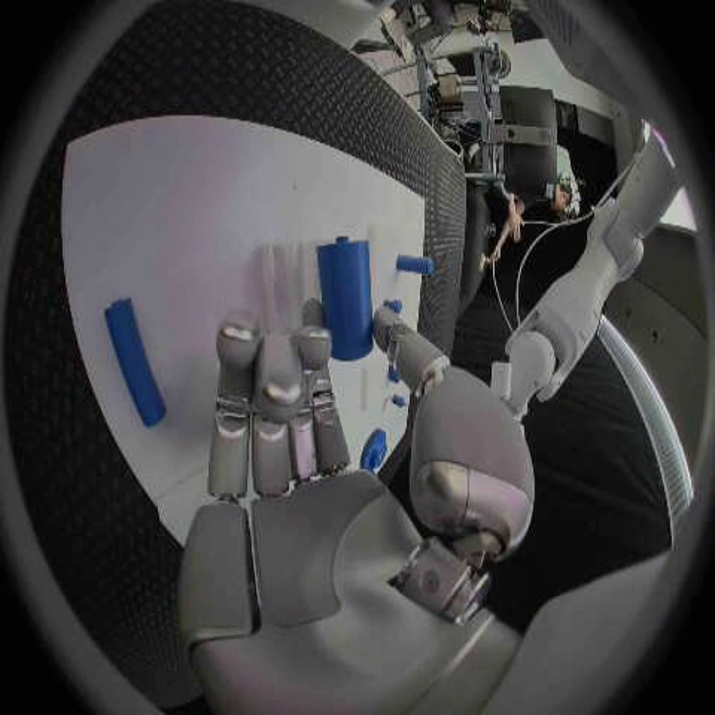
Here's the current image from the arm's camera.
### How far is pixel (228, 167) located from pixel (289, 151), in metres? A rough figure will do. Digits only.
0.04

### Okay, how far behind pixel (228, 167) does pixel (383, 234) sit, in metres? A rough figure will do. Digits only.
0.12

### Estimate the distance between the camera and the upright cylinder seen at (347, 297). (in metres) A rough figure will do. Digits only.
0.12

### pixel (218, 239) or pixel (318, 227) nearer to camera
pixel (218, 239)

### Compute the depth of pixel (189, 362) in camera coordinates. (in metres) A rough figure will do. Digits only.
0.09

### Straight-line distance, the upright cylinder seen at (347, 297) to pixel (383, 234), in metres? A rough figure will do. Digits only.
0.12

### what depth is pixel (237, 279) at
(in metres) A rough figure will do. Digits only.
0.11

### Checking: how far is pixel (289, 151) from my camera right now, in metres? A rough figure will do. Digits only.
0.11

